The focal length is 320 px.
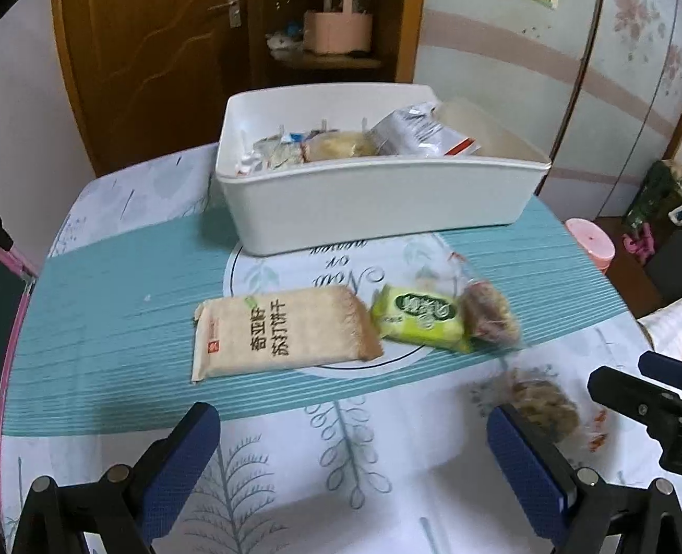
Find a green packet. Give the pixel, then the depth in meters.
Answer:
(420, 317), 0.218 meters

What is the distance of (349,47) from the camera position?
0.813m

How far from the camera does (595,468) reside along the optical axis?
0.492ft

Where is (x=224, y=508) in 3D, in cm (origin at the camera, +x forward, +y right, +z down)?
(14.4, -7.1, 13.4)

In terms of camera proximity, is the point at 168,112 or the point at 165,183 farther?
the point at 168,112

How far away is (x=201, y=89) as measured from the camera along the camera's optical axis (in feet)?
3.807

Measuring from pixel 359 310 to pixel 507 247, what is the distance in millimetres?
186

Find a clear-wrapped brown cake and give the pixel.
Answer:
[490, 314]

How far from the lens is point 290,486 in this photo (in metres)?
0.156

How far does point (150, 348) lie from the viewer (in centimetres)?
21.5

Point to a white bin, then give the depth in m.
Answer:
[378,205], 0.262 m

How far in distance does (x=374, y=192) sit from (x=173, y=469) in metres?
0.230

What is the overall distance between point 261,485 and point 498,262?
0.276m

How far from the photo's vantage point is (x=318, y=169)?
219 millimetres

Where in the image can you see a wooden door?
(143, 56)

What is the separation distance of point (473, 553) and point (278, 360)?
0.177m

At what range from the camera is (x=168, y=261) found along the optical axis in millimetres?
278

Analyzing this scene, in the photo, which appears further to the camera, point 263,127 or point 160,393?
point 263,127

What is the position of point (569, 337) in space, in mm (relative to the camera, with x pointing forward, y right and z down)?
(230, 203, 47)

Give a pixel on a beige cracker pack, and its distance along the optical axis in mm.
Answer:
(284, 335), 210 mm

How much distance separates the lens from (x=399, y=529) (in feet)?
0.455
